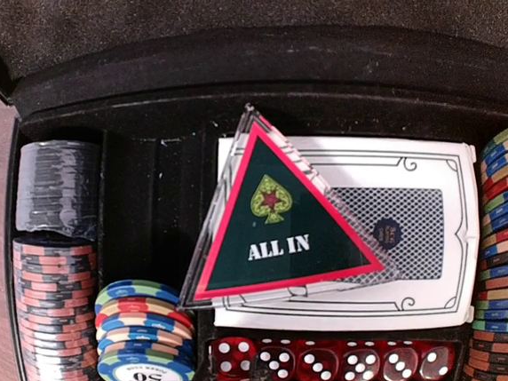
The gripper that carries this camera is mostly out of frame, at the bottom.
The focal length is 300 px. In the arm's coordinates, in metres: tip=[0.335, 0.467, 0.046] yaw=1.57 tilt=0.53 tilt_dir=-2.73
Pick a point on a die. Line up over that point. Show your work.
Die: at (234, 353)
Spot straight below the gripper: (235, 367)
Gap right in the picture ≈ 0.000 m
Gap up in the picture ≈ 0.005 m
Picture right, in the arm's axes = (cos(yaw), sin(yaw)) = (cos(1.57), sin(1.57)) = (0.001, 1.000)
Picture up, in the arm's axes = (-sin(yaw), cos(yaw)) = (-1.000, 0.001)
Move = gap right × picture right + gap up × picture up = 0.000 × (0.001, 1.000) + 0.005 × (-1.000, 0.001) = (-0.005, 0.000) m
New position = tip + move = (0.335, 0.467) + (-0.005, 0.000) = (0.330, 0.467) m
Length of the move = √((-0.005)² + 0.000²) = 0.005 m
Already lined up (within 0.02 m)? 0.005 < 0.02, so yes
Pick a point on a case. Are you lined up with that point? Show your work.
Case: at (157, 101)
Spot straight below the gripper: (235, 367)
Gap right in the picture ≈ -0.020 m
Gap up in the picture ≈ 0.090 m
Picture right, in the arm's axes = (cos(yaw), sin(yaw)) = (cos(1.57), sin(1.57)) = (0.001, 1.000)
Picture up, in the arm's axes = (-sin(yaw), cos(yaw)) = (-1.000, 0.001)
Move = gap right × picture right + gap up × picture up = -0.020 × (0.001, 1.000) + 0.090 × (-1.000, 0.001) = (-0.090, -0.020) m
New position = tip + move = (0.335, 0.467) + (-0.090, -0.020) = (0.245, 0.447) m
Length of the move = √((-0.090)² + (-0.020)²) = 0.092 m
Lined up (within 0.02 m)? 0.092 ≥ 0.02, so no
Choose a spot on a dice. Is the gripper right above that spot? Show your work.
Dice: at (317, 359)
Spot straight below the gripper: (235, 367)
Gap right in the picture ≈ 0.029 m
Gap up in the picture ≈ 0.001 m
Picture right, in the arm's axes = (cos(yaw), sin(yaw)) = (cos(1.57), sin(1.57)) = (0.001, 1.000)
Picture up, in the arm's axes = (-sin(yaw), cos(yaw)) = (-1.000, 0.001)
Move = gap right × picture right + gap up × picture up = 0.029 × (0.001, 1.000) + 0.001 × (-1.000, 0.001) = (-0.001, 0.029) m
New position = tip + move = (0.335, 0.467) + (-0.001, 0.029) = (0.334, 0.496) m
Length of the move = √((-0.001)² + 0.029²) = 0.029 m
Lined up (within 0.02 m)? 0.029 ≥ 0.02, so no
